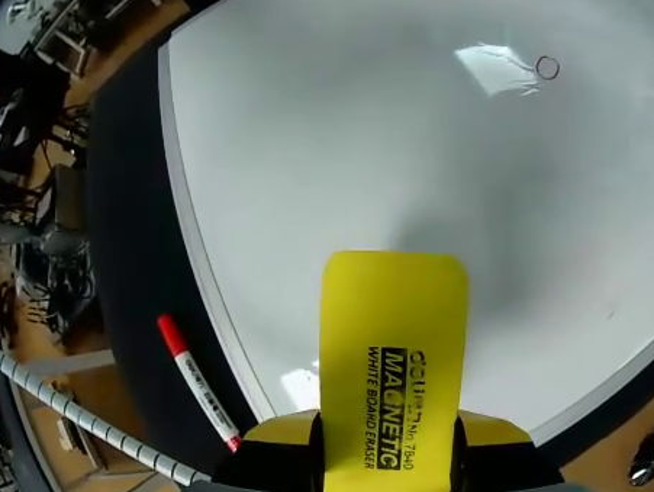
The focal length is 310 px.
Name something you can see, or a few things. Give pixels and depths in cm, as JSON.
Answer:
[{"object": "eraser", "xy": [395, 365], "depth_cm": 8.5}, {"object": "marker", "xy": [199, 382], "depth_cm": 21.7}]

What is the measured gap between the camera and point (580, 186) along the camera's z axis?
0.17 metres

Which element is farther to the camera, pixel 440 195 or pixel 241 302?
pixel 241 302

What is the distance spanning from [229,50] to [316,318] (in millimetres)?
290

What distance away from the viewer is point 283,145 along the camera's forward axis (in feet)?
0.76

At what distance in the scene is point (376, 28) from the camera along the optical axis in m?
0.23

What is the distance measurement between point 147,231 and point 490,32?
1.226 ft

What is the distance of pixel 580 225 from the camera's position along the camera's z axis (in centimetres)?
16.9

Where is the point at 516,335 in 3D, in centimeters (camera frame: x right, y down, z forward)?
(12.7, 5.9, 17.0)

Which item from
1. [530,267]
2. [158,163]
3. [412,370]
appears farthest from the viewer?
[158,163]

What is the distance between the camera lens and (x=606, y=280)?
157 mm

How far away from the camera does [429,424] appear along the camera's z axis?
0.08m

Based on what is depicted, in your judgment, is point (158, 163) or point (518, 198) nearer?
point (518, 198)

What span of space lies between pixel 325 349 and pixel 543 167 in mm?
206

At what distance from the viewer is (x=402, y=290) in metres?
0.09

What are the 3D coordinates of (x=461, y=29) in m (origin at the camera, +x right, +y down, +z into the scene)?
(0.111, -0.210, 0.215)

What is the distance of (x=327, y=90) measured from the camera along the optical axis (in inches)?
9.12

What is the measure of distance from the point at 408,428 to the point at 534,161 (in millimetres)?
206
